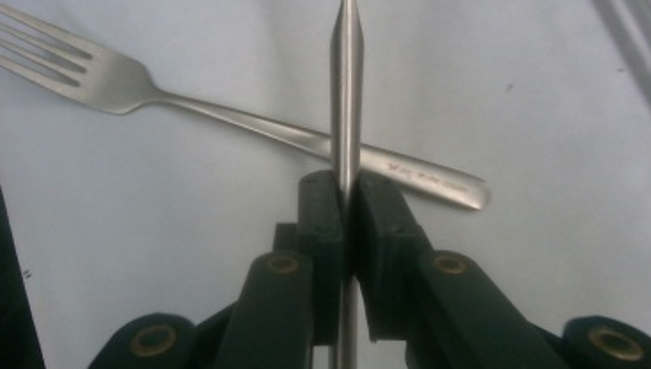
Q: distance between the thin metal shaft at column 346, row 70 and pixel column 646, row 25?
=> 15 cm.
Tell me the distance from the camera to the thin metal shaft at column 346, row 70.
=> 9 cm.
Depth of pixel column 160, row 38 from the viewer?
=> 15 cm.
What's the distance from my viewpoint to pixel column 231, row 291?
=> 14 cm.
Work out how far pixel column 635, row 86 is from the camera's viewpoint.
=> 15 cm.
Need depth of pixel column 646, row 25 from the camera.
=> 16 cm.
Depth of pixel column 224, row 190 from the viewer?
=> 14 cm.
